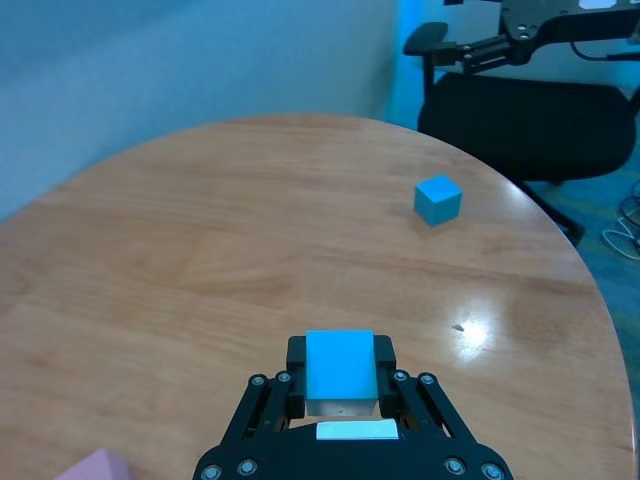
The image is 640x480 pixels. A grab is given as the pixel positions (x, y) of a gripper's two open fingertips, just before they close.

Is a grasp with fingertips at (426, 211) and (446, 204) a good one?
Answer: No

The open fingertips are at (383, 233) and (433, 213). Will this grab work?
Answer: No

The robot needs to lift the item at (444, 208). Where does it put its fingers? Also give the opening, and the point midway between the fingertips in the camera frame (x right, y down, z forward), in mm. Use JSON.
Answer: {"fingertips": [[410, 186], [465, 232]], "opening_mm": 78, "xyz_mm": [114, -34, 369]}

